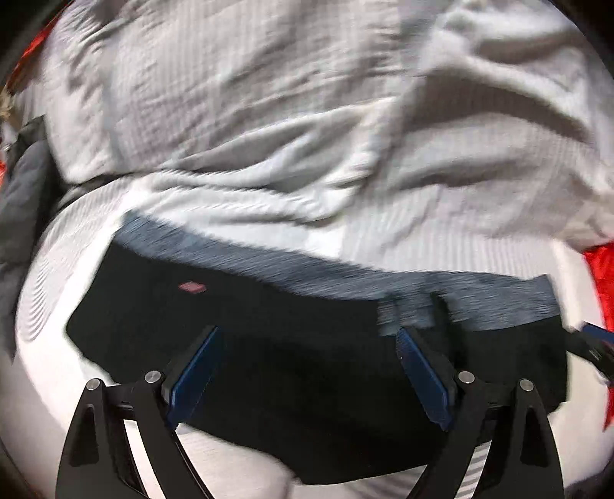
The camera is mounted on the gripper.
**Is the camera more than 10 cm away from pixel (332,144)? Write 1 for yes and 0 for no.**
1

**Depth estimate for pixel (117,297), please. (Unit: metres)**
0.24 m

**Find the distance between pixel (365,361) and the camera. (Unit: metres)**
0.21 m

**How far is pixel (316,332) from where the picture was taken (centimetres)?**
22 cm

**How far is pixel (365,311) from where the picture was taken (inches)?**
9 in

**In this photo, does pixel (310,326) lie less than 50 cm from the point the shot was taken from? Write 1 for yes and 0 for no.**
1

